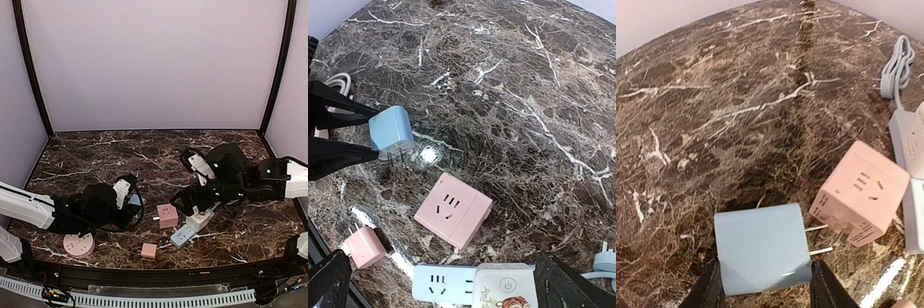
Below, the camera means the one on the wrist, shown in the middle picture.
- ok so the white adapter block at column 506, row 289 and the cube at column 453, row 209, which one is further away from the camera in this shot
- The cube is more distant.
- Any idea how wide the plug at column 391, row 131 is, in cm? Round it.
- My estimate is 4 centimeters.
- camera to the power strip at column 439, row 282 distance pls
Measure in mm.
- 215 millimeters.
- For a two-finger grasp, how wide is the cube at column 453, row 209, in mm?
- Probably around 61 millimeters.
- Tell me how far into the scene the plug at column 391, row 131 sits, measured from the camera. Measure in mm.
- Roughly 212 millimeters from the viewpoint.
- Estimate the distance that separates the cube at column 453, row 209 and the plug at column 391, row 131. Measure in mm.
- Around 98 millimeters.
